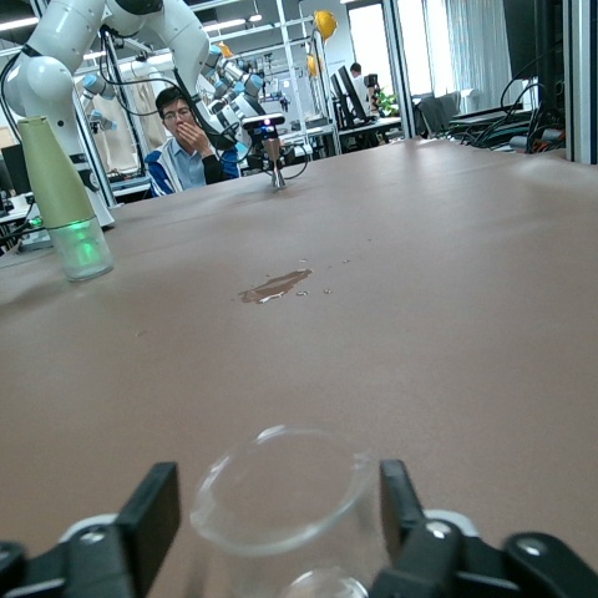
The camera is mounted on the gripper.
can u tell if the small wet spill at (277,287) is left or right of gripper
Left.
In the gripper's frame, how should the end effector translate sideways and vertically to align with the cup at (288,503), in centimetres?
Right by 0.1 cm, down by 3.4 cm.
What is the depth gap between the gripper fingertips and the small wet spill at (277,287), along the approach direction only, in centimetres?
34.2 cm.
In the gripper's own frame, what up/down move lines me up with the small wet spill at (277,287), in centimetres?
Up by 3.5 cm.
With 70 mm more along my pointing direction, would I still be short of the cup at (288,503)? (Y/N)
N.
